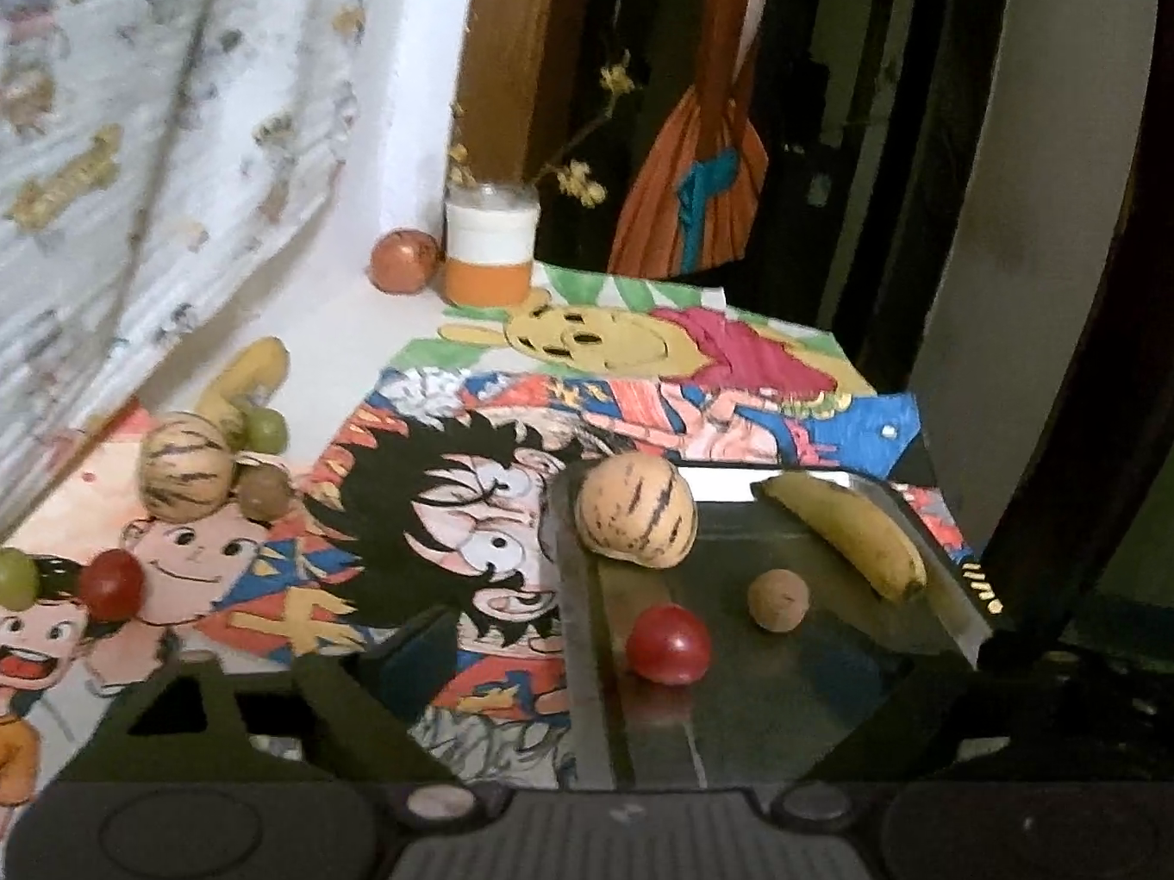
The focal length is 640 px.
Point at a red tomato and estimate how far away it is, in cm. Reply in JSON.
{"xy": [668, 643], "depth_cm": 22.8}
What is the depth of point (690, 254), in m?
1.172
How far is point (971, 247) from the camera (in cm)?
140.6
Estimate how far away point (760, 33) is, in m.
1.027
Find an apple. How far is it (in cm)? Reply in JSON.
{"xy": [403, 259], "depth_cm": 54.1}
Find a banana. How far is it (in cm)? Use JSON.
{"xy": [244, 383], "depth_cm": 33.1}
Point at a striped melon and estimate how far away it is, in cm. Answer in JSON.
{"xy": [636, 518], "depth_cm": 26.8}
